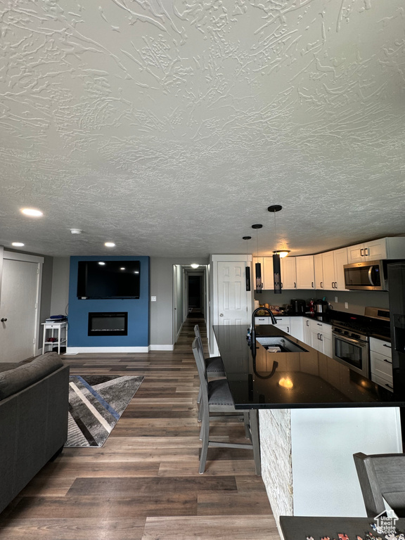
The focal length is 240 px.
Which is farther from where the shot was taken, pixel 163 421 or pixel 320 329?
pixel 320 329

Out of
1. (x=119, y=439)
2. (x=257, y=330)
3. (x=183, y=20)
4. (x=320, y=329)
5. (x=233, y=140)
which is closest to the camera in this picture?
(x=183, y=20)

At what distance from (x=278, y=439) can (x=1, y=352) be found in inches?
204

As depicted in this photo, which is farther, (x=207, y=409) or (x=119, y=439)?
(x=119, y=439)

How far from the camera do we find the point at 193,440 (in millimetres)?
2369

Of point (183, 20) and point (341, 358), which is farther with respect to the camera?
point (341, 358)

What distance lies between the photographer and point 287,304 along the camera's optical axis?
5883 millimetres

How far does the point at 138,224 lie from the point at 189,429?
2346 mm

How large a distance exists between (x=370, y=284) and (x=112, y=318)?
202 inches

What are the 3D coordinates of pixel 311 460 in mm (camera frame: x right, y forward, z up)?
(577, 1266, -1008)

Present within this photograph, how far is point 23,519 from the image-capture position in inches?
61.0

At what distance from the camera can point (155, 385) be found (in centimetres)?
371

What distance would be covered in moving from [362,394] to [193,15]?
5.61 ft

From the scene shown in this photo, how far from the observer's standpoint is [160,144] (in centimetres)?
122

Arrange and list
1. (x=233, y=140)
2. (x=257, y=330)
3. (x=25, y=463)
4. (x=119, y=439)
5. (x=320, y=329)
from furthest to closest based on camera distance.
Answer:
1. (x=320, y=329)
2. (x=257, y=330)
3. (x=119, y=439)
4. (x=25, y=463)
5. (x=233, y=140)

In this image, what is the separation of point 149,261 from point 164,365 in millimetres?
2415

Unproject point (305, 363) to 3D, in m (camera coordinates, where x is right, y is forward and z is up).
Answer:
(0.81, 1.88, -0.74)

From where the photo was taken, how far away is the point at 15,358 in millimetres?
4770

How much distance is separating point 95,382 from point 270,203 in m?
3.72

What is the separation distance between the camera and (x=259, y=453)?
1.98 m

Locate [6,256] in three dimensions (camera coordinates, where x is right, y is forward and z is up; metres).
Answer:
(-3.71, 4.55, 0.25)

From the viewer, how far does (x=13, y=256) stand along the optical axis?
4.67 meters

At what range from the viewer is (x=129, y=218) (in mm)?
2602
